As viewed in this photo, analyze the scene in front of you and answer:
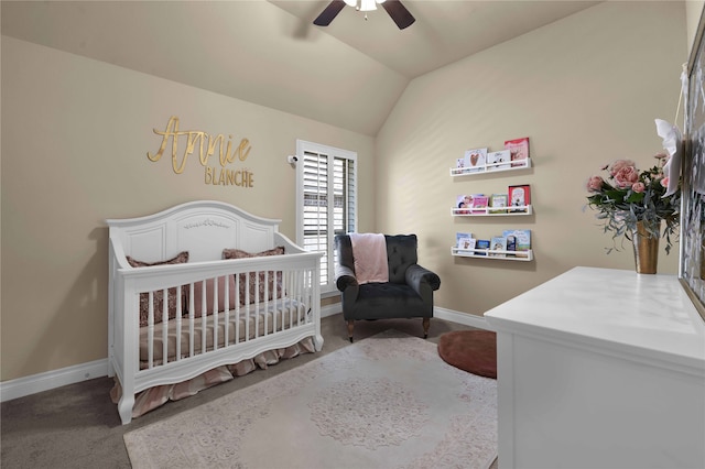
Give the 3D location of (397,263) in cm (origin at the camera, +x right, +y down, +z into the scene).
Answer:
(49, 32, 338)

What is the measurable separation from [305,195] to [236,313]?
1.65 meters

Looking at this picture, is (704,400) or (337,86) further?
(337,86)

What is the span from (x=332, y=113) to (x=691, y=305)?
3351mm

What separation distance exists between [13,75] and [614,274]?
3.55m

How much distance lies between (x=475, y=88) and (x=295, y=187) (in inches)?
84.1

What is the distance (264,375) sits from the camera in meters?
2.20

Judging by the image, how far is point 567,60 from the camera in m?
2.58

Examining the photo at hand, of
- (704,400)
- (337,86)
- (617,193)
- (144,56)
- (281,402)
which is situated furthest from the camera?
(337,86)

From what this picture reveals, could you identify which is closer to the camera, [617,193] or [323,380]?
[617,193]

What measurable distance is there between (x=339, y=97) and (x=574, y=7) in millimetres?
2184

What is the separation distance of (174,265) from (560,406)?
6.46 feet

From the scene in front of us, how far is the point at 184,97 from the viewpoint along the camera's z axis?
258cm

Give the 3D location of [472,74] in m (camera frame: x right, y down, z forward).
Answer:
(1.24, -1.66, 3.15)

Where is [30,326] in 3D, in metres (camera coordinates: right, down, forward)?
(-2.10, 0.60, 1.98)

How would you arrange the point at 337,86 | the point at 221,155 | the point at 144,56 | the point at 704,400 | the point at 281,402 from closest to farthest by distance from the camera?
the point at 704,400
the point at 281,402
the point at 144,56
the point at 221,155
the point at 337,86

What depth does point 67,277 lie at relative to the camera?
2090 millimetres

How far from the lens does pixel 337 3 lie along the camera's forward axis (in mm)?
2076

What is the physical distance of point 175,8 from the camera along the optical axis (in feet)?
7.14

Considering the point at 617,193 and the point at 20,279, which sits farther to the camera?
the point at 20,279

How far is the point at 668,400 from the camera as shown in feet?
1.74

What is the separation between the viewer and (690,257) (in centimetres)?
96

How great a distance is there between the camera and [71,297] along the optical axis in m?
2.11
